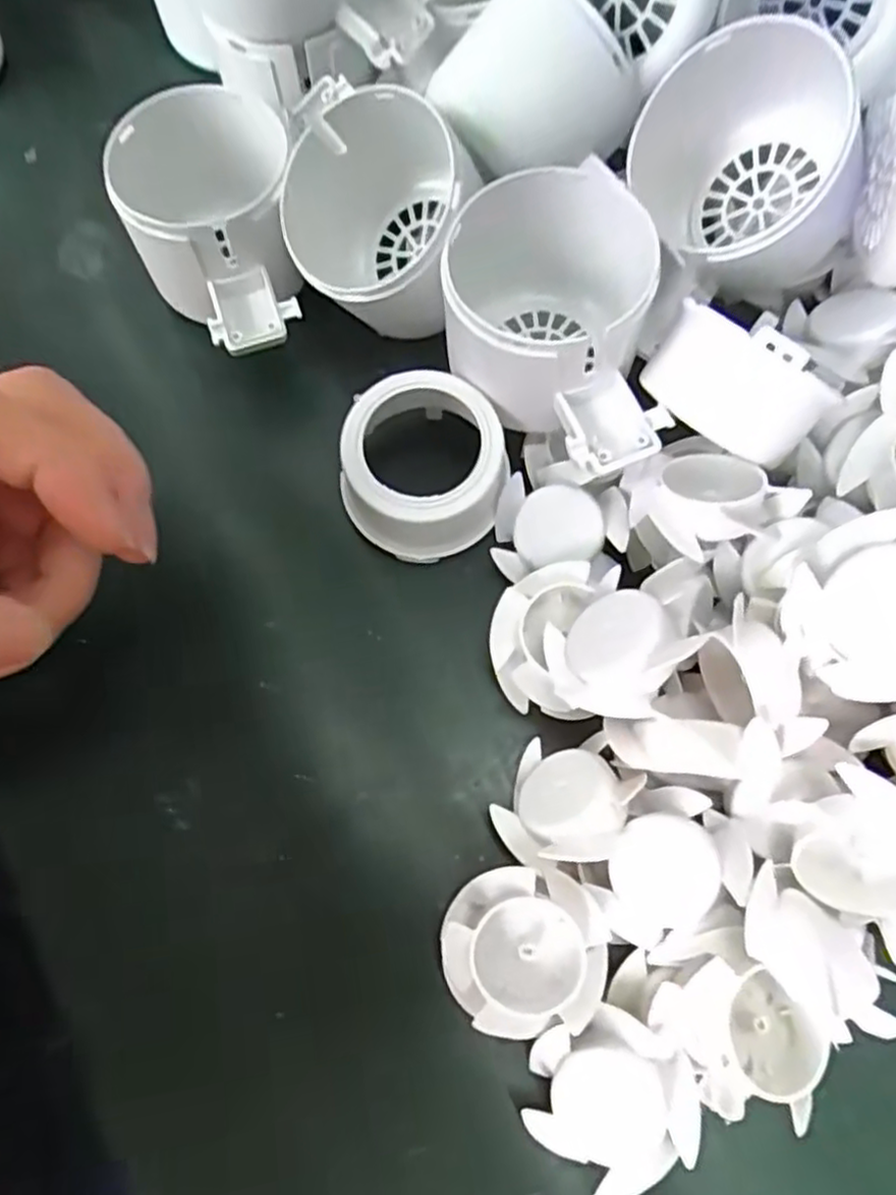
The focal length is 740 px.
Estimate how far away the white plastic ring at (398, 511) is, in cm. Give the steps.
Opposite edges: (423, 370), (423, 564)
Actual span ≈ 6.1 cm
Span in the image = 564 - 370 = 194 px
Depth = focal length × actual span / span in the image = 740 × 6.1 / 194 = 23.3 cm
